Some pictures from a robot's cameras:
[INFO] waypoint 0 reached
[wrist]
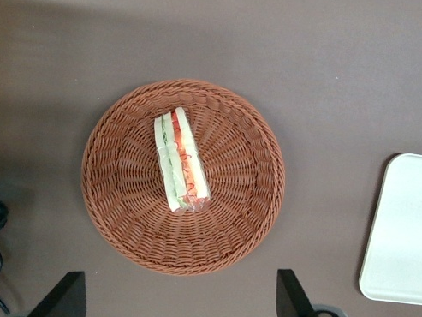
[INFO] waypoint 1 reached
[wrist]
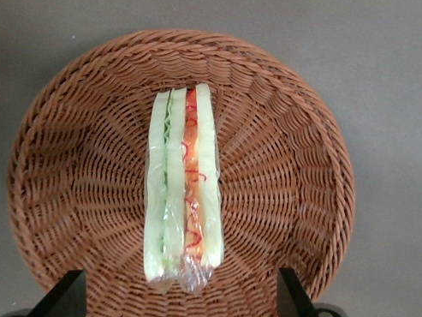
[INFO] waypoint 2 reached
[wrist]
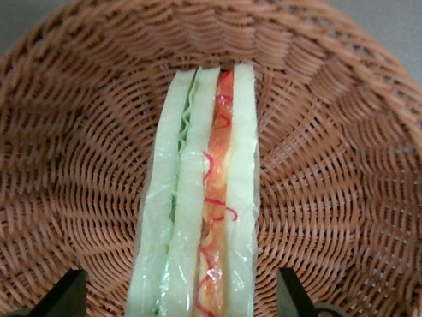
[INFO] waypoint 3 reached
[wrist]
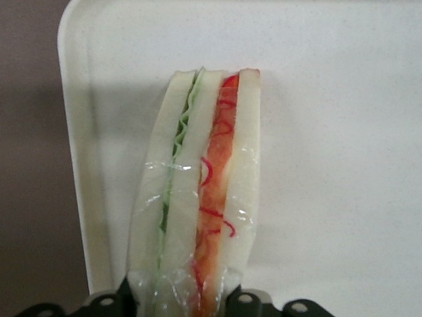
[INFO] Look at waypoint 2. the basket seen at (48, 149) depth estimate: 23.0 centimetres
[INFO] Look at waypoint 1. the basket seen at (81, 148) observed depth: 31.4 centimetres
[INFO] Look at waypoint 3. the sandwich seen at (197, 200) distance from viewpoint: 13.2 centimetres
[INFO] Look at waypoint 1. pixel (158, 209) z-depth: 22.3 centimetres
